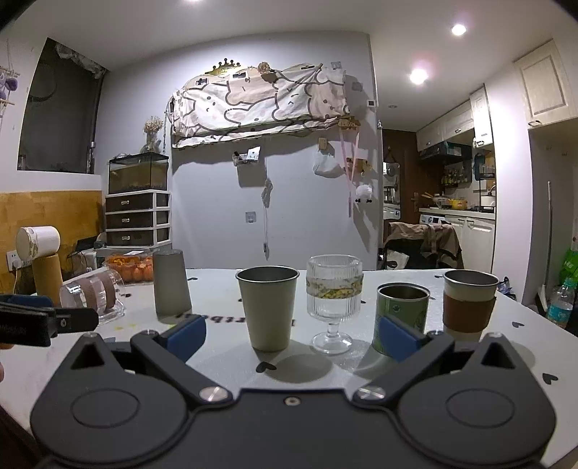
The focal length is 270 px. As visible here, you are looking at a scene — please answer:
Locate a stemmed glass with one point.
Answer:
(332,299)

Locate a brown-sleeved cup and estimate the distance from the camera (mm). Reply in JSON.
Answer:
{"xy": [469, 305], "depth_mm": 274}

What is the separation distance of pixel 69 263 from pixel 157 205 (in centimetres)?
59.8

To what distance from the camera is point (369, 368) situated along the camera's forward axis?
29.4 cm

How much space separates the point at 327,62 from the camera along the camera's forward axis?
1.179 meters

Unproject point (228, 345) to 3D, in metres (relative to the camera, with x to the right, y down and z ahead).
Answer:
(-0.093, 0.134, 0.354)

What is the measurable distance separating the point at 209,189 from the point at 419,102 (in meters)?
2.116

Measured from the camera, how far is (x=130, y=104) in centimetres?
126.9

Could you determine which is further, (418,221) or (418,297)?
(418,221)

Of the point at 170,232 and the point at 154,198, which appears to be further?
the point at 170,232

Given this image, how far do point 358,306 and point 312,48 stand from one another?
1448 mm

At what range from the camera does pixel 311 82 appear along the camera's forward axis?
46.68 inches

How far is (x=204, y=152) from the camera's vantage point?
1.302 m

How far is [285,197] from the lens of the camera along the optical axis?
1.324 metres

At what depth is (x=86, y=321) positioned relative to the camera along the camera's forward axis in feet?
0.486

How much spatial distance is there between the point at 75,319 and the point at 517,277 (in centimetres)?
201.5

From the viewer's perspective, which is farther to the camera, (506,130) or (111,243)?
(506,130)

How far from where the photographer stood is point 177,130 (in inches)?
48.61

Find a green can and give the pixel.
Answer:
[400, 310]

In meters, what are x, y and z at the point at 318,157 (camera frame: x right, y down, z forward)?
(0.117, -0.460, 1.276)
